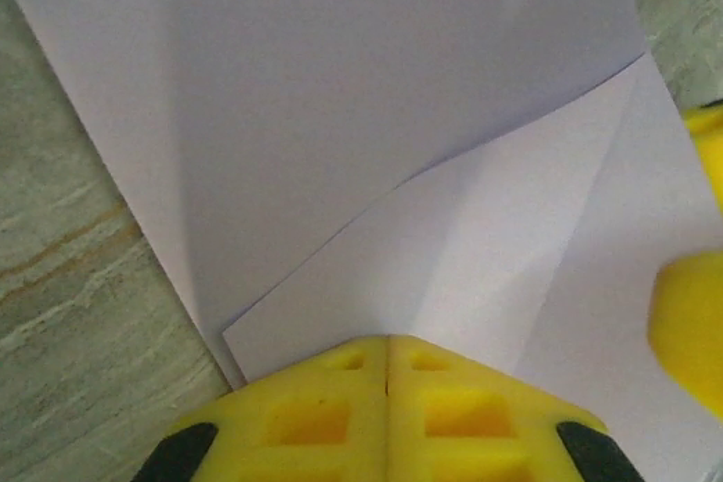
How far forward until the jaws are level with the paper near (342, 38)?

0.4 inches

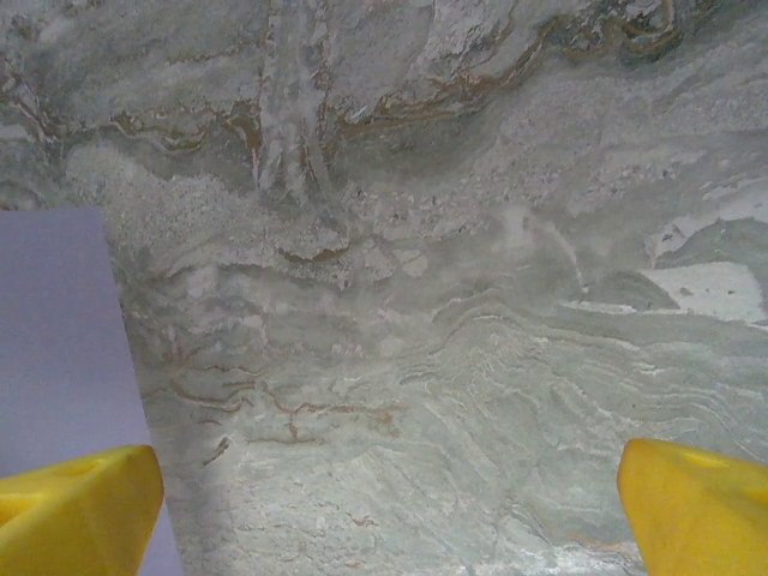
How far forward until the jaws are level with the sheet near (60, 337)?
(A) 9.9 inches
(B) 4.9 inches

(B) 4.9 inches

